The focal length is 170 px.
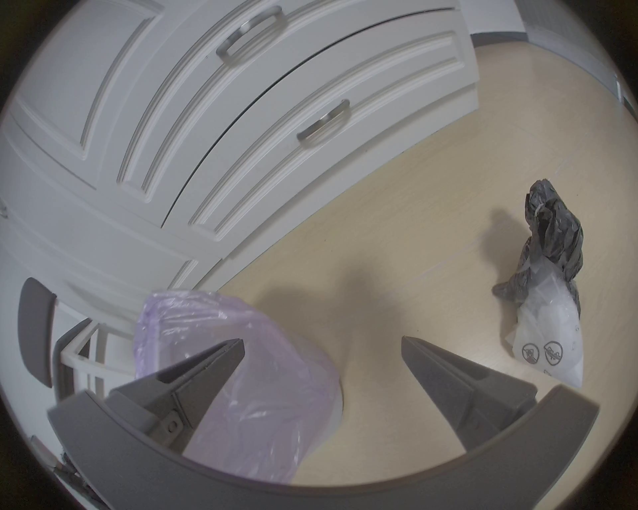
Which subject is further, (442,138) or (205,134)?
(442,138)

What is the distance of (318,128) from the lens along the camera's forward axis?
0.825 ft

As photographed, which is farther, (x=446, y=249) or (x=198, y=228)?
(x=198, y=228)

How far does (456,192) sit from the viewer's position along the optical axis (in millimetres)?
235

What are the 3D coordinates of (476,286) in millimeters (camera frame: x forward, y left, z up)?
(180, -212, -42)

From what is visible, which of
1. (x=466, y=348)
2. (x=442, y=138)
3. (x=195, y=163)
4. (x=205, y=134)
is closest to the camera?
(x=466, y=348)

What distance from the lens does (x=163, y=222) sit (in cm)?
29.7

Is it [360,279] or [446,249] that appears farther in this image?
[360,279]

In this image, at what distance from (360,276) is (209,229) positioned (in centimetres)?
34.3

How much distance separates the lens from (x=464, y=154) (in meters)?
0.242

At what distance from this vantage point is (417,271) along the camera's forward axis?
0.238 metres

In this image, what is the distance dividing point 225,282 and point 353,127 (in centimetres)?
56.5

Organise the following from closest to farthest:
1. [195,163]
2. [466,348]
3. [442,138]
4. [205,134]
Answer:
[466,348] → [205,134] → [195,163] → [442,138]

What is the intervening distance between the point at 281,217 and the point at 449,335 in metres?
0.389

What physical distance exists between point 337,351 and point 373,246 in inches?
7.38

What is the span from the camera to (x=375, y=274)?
0.274 m

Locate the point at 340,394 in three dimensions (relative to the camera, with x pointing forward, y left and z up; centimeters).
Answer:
(21.3, -3.1, -20.8)

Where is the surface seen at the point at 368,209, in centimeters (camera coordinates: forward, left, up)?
(33.2, -9.9, 9.3)

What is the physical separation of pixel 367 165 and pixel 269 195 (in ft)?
0.725

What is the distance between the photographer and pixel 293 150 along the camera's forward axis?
276mm

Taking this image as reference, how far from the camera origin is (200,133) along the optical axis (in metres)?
0.203

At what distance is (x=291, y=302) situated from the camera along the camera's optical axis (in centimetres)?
34.9

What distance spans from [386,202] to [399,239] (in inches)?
3.35
